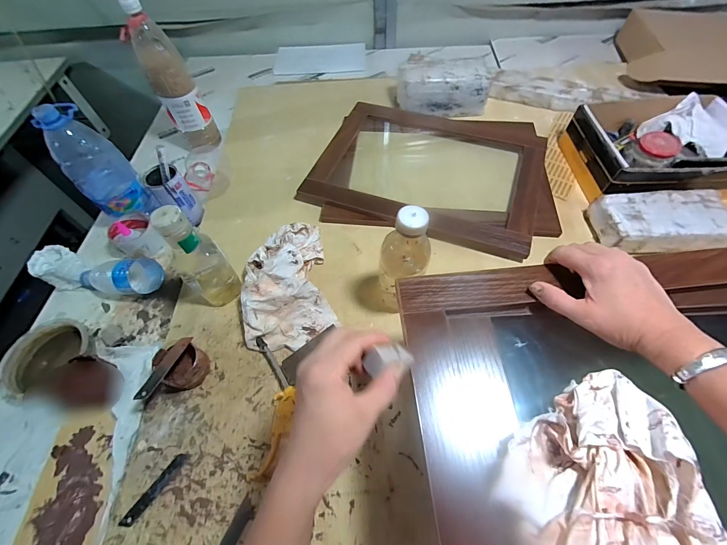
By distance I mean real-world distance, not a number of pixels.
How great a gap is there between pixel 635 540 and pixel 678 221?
57.2cm

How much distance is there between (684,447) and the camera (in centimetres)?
22.8

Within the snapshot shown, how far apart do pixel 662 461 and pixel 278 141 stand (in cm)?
85.2

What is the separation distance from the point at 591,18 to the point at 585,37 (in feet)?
0.168

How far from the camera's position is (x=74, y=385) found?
1.543 feet

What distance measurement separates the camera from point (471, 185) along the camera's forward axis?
70.9 cm

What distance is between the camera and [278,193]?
2.370 ft

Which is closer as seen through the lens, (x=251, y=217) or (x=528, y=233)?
(x=528, y=233)

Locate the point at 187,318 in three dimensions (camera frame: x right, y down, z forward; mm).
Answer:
(-310, 81, 563)

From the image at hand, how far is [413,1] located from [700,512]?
125.5 centimetres

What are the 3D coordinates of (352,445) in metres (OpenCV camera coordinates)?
(-0.009, 0.131, 0.242)

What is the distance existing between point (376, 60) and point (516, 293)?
3.224ft

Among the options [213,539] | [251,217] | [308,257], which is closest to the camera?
[213,539]

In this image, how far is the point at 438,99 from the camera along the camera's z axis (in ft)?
2.603

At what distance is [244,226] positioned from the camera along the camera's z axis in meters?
0.668

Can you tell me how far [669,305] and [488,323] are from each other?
15.7 cm

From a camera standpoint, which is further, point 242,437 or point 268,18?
point 268,18

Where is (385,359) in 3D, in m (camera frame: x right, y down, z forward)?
(0.019, 0.077, 0.281)

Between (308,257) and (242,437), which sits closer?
(242,437)

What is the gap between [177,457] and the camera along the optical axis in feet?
1.459

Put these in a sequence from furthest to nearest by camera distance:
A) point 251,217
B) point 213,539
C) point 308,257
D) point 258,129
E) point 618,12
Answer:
point 618,12 > point 258,129 > point 251,217 > point 308,257 > point 213,539

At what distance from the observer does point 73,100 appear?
3.673 feet

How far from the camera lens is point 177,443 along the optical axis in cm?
45.5
